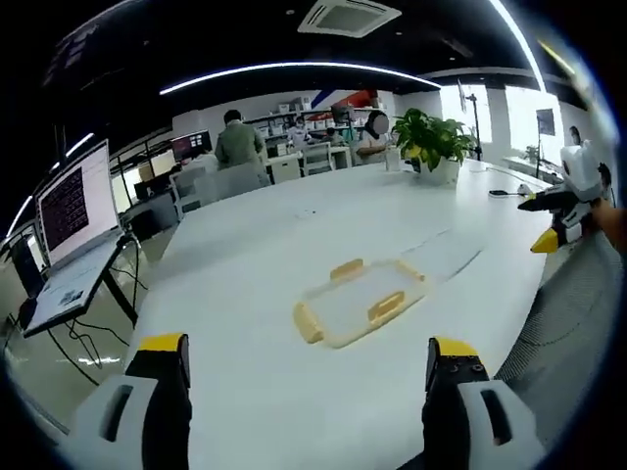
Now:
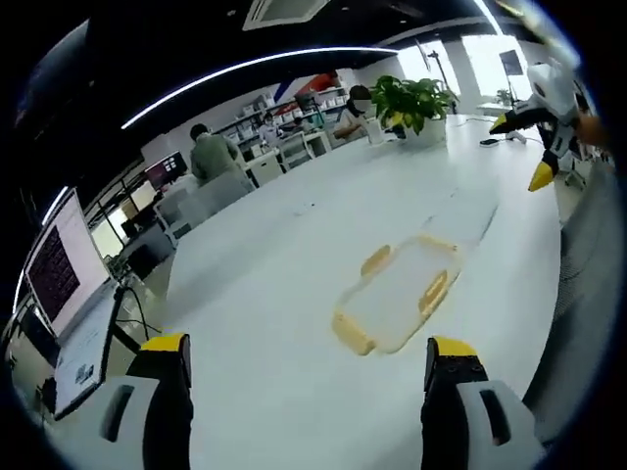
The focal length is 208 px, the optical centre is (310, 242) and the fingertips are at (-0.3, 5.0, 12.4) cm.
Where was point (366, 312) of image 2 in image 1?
[325, 309]
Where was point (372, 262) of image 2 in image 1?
[343, 270]
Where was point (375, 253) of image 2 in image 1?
[348, 263]
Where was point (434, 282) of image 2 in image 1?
[388, 298]
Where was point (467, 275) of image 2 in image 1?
[427, 303]
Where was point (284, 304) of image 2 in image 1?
[260, 286]
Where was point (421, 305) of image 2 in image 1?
[371, 314]
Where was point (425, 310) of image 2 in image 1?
[374, 320]
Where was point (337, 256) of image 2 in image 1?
[318, 259]
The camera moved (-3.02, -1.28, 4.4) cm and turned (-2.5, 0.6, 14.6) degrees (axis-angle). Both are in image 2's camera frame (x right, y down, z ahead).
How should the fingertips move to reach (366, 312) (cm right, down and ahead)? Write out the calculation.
Match in image 1: (325, 309)
Lens distortion: too large to triangulate
Estimated depth ≈ 24.7 cm
Right of the camera ≈ 7.1 cm
Down from the camera ≈ 8.8 cm
Offset = (right, down, depth) - fingertips = (7.1, 8.8, 24.7) - (-0.3, 5.0, 12.4) = (7.4, 3.8, 12.3) cm
Between the fingers? no
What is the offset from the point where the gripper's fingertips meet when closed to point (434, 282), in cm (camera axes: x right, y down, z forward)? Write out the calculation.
Match in image 1: (388, 298)
Lens distortion: too large to triangulate
Estimated depth ≈ 19.9 cm
Right of the camera ≈ 13.9 cm
Down from the camera ≈ 4.4 cm
Offset = (right, down, depth) - fingertips = (13.9, 4.4, 19.9) - (-0.3, 5.0, 12.4) = (14.2, -0.6, 7.5) cm
Between the fingers? no
